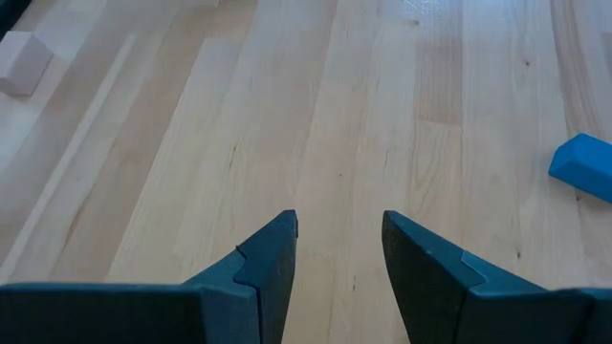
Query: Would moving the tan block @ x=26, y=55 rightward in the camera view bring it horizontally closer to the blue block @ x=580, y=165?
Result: Yes.
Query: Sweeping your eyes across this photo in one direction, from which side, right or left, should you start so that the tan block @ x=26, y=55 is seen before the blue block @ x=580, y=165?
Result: Left.
